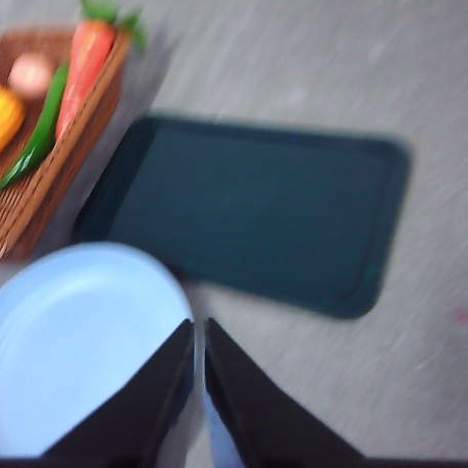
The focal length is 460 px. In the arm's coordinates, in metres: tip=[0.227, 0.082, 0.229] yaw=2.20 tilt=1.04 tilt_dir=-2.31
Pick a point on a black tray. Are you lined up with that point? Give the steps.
Black tray: pixel (270, 209)
Spot straight below the gripper: (306, 461)
Offset right in the image ≈ -0.002 m
Offset up in the image ≈ 0.183 m
Image right, in the arm's axes = (cos(yaw), sin(yaw)) = (cos(2.20), sin(2.20)) = (-0.589, 0.808)
Image up, in the arm's axes = (-sin(yaw), cos(yaw)) = (-0.808, -0.589)
Move = offset right × image right + offset up × image up = -0.002 × (-0.589, 0.808) + 0.183 × (-0.808, -0.589) = (-0.147, -0.109) m
Target = tip + move = (0.227, 0.082) + (-0.147, -0.109) = (0.080, -0.027) m
Length of the move = √((-0.147)² + (-0.109)²) = 0.183 m
Lined up (within 0.02 m)? 0.183 ≥ 0.02, so no
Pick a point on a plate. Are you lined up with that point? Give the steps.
Plate: pixel (56, 356)
Spot straight below the gripper: (306, 461)
Offset right in the image ≈ -0.182 m
Offset up in the image ≈ 0.081 m
Image right, in the arm's axes = (cos(yaw), sin(yaw)) = (cos(2.20), sin(2.20)) = (-0.589, 0.808)
Image up, in the arm's axes = (-sin(yaw), cos(yaw)) = (-0.808, -0.589)
Move = offset right × image right + offset up × image up = -0.182 × (-0.589, 0.808) + 0.081 × (-0.808, -0.589) = (0.042, -0.195) m
Target = tip + move = (0.227, 0.082) + (0.042, -0.195) = (0.269, -0.113) m
Length of the move = √(0.042² + (-0.195)²) = 0.199 m
Lined up (within 0.02 m)? 0.199 ≥ 0.02, so no
